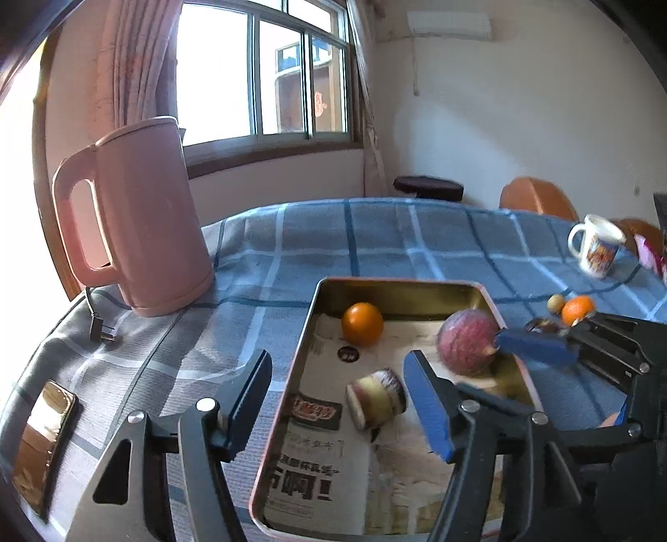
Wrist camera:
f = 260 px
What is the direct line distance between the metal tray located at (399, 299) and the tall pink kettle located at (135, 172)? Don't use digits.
thirty-one centimetres

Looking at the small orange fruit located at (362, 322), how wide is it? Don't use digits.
four centimetres

